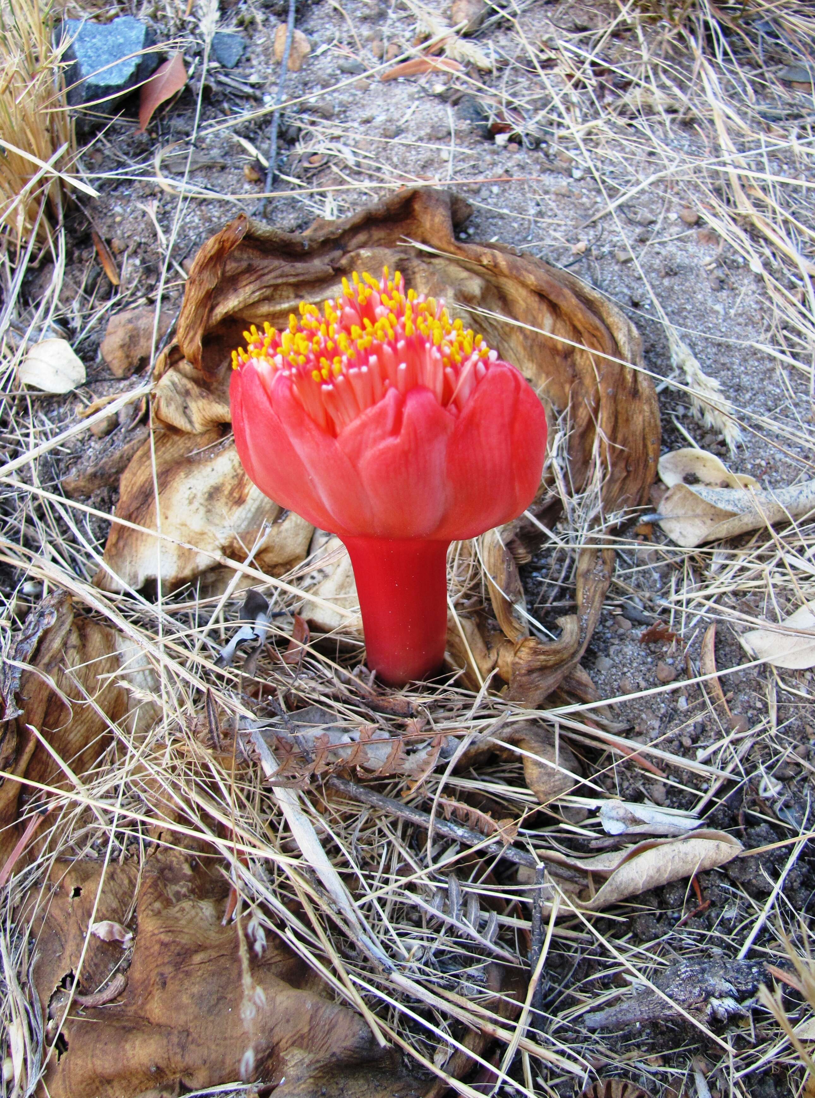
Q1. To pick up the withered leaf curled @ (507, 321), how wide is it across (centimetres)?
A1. 12cm

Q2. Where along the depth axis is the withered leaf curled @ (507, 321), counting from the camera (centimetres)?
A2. 28cm

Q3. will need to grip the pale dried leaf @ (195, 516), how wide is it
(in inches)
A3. 2in

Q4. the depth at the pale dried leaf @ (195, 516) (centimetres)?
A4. 28cm

